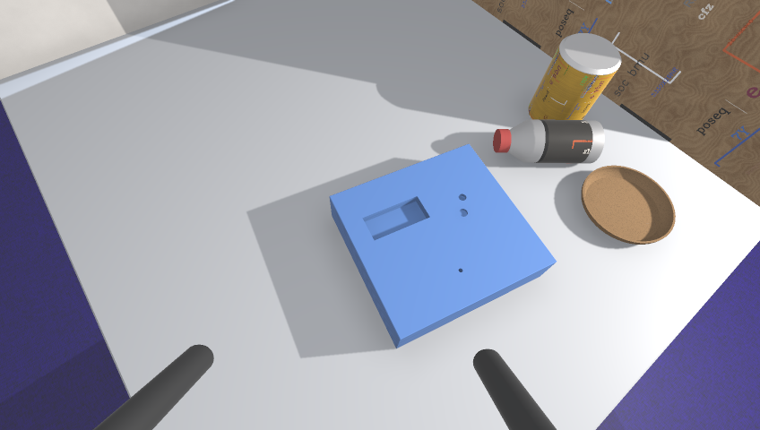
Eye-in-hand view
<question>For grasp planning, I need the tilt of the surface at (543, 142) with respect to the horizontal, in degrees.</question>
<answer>44</answer>
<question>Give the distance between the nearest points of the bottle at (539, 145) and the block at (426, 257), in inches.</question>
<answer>1.6</answer>
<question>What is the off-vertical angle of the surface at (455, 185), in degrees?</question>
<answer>90</answer>
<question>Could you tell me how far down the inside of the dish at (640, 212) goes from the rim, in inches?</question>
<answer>0.5</answer>
